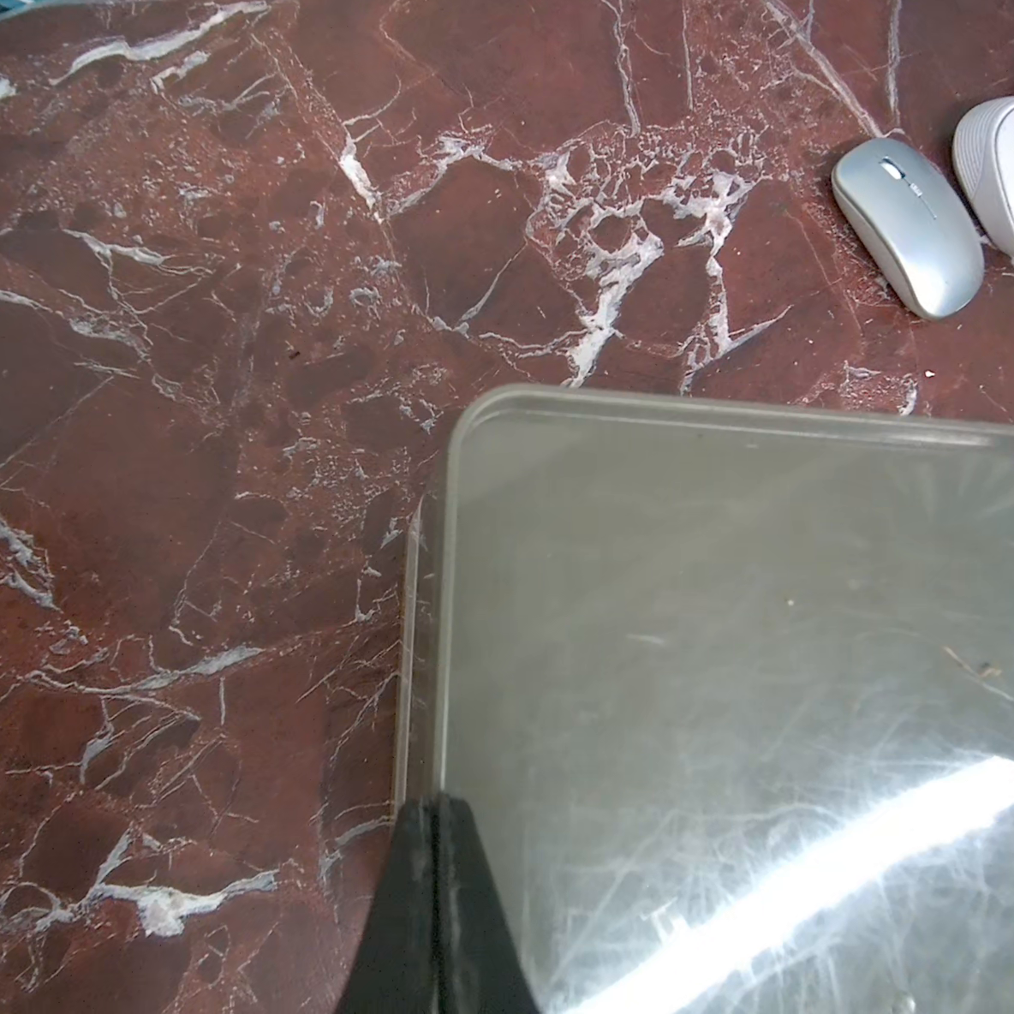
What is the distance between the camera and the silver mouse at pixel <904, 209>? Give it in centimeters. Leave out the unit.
34.0
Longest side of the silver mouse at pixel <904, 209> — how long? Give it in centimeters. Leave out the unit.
11.0
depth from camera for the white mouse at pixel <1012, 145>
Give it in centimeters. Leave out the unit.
34.6
